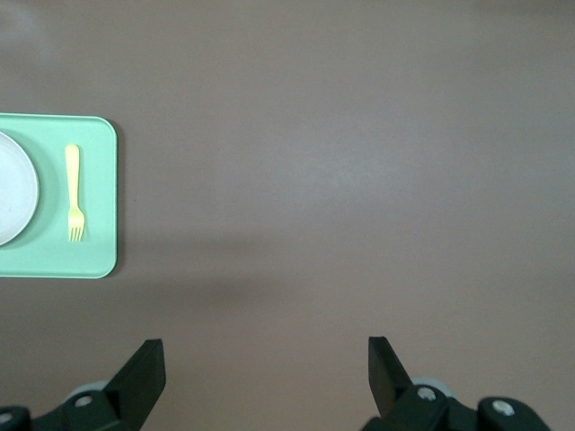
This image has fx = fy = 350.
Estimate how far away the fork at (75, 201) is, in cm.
57.4
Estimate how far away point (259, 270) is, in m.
0.587
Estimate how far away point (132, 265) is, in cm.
58.1
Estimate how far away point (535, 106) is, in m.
0.584
